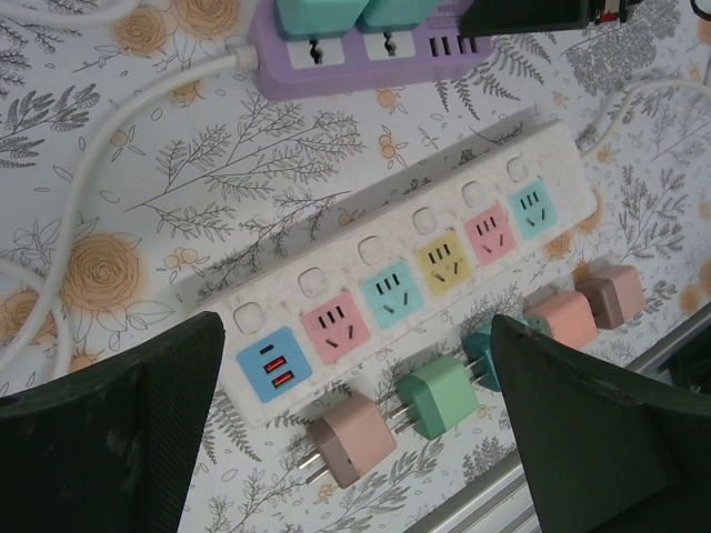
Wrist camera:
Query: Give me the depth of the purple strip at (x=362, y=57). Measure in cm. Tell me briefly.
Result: Looks like 26.2 centimetres.
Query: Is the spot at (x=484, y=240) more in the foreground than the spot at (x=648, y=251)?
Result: Yes.
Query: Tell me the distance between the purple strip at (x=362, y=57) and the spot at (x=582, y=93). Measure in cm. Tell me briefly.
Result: ~21.7 centimetres
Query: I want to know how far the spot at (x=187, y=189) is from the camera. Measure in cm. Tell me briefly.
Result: Close to 26.1 centimetres.
